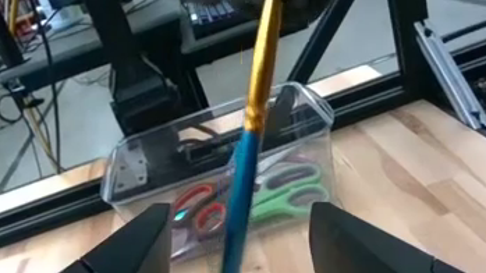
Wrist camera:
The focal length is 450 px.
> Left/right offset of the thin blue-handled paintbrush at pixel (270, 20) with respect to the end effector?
Right 0.003 metres
